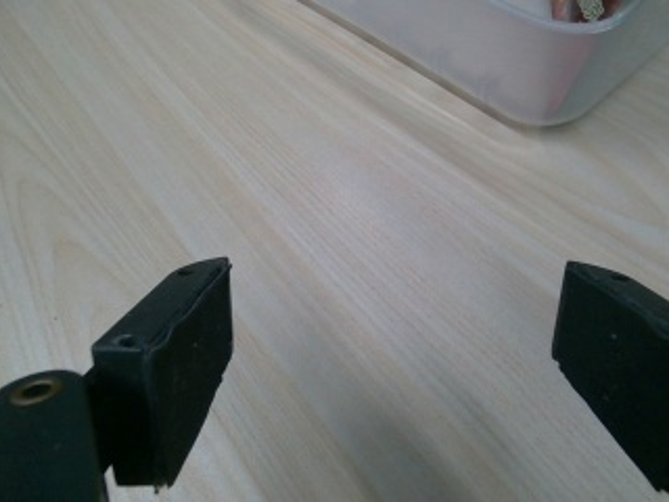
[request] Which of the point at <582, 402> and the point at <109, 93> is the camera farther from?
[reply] The point at <109, 93>
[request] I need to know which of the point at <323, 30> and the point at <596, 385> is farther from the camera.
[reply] The point at <323, 30>
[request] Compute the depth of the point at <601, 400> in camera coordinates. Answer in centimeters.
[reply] Approximately 8.1 centimetres
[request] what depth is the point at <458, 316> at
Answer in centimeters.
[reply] Approximately 14.4 centimetres
